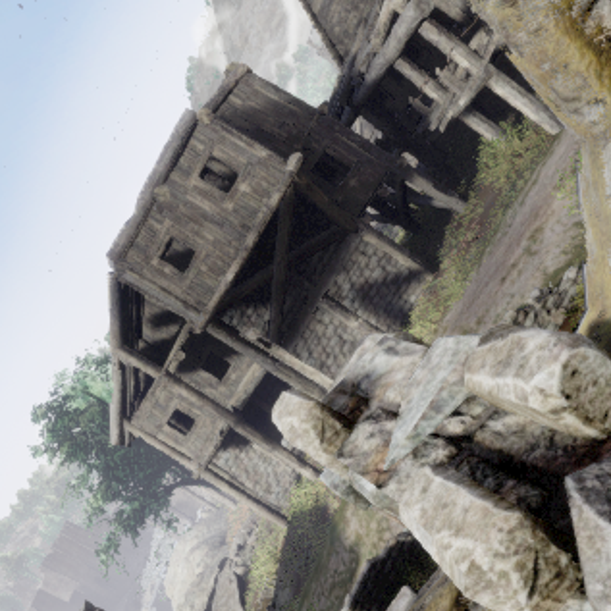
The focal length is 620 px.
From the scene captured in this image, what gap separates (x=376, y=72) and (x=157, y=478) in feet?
71.6

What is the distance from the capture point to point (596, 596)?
1.29 m

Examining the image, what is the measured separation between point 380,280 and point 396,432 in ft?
58.6

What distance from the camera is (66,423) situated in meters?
30.4

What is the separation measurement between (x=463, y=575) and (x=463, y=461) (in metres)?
0.65

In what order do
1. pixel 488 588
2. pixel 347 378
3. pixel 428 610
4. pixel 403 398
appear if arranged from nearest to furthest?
1. pixel 488 588
2. pixel 403 398
3. pixel 347 378
4. pixel 428 610

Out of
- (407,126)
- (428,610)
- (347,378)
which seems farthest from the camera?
(407,126)

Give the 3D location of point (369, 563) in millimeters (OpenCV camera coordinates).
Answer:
(1274, 5196, 11842)

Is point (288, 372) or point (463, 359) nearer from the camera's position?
point (463, 359)

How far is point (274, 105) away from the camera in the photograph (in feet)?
65.2

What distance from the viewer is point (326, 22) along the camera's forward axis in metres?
25.7

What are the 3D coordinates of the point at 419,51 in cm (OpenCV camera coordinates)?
(369, -840, 2402)

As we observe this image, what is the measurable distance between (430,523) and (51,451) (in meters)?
31.2

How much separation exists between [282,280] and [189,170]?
3.97 meters

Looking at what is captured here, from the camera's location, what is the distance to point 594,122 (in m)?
6.96

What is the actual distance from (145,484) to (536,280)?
24.0 meters

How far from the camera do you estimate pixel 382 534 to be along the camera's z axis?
44.6 feet

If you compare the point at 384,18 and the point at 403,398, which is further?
the point at 384,18

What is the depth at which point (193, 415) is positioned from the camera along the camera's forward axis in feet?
71.4

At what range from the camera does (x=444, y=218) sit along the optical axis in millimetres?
22141

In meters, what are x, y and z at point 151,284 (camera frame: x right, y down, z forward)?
(-4.28, -0.49, 16.94)

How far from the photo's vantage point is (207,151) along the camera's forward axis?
17193mm

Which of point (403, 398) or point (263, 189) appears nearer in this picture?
point (403, 398)
